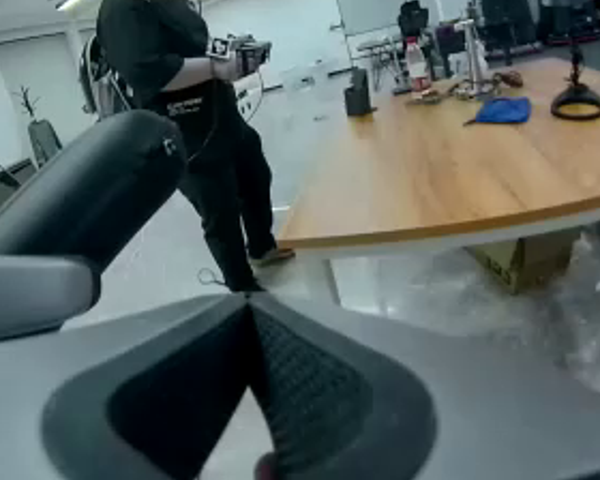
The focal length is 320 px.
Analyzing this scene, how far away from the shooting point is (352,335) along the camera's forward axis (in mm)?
89

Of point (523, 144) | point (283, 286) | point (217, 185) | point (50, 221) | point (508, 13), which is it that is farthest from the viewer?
point (508, 13)

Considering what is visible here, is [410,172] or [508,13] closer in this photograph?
[410,172]

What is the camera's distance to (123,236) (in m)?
0.144

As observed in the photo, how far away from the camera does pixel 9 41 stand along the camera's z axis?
2.907 metres

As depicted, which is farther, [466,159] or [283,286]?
[283,286]

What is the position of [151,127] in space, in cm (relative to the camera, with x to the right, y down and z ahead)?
(-7.6, -5.5, 14.6)

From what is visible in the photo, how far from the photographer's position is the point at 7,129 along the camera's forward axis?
10.550 feet

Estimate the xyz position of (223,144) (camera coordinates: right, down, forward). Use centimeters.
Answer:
(-27.8, -34.5, 113.4)

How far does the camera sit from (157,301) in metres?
1.858

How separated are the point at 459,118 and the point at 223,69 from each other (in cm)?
72.3

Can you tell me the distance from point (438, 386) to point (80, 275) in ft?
0.418

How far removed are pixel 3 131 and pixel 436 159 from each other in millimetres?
5141

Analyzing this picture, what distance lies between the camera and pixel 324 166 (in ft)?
2.762

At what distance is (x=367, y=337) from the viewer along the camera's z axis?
0.288ft

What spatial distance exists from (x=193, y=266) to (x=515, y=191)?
1.872m

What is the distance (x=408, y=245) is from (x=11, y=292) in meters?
0.558

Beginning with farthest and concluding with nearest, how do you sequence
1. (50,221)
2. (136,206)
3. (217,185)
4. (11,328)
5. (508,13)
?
(508,13) > (217,185) > (136,206) > (50,221) > (11,328)

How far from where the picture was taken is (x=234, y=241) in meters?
1.391

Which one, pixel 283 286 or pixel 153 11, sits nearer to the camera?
pixel 153 11

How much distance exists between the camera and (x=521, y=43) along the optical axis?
2.670m

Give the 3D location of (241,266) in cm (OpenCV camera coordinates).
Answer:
(-26.1, 12.6, 148.2)
